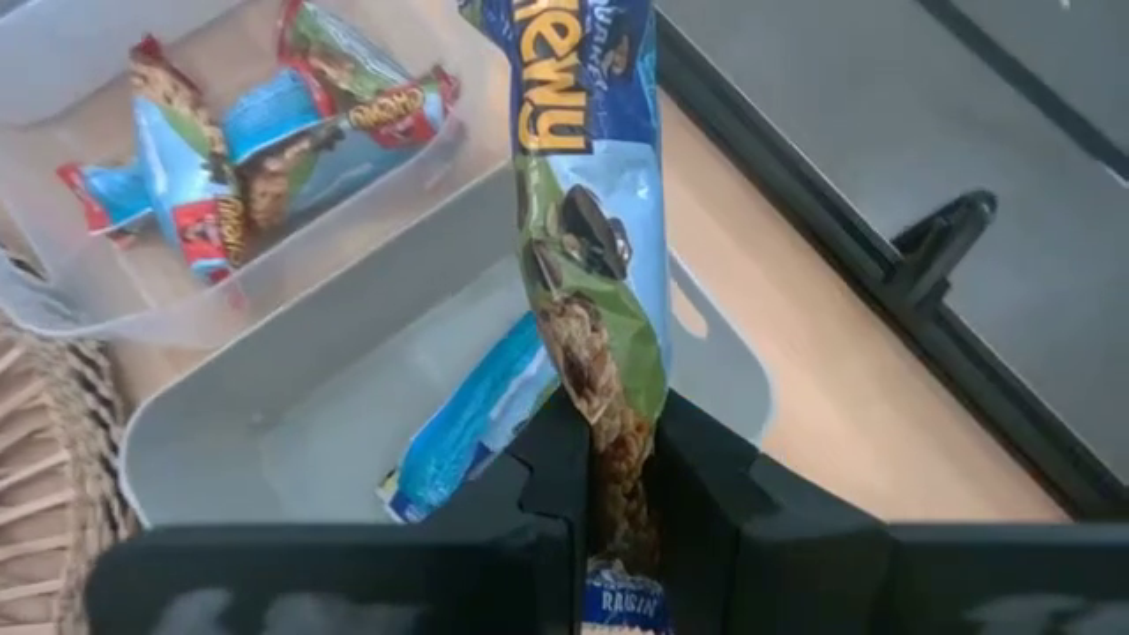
The breadth of the wrapper at (x=182, y=143) is about 1.5 inches.
The segment joining the white bin at (x=269, y=441) and the wrapper at (x=182, y=143) has a length of 5.5 inches.
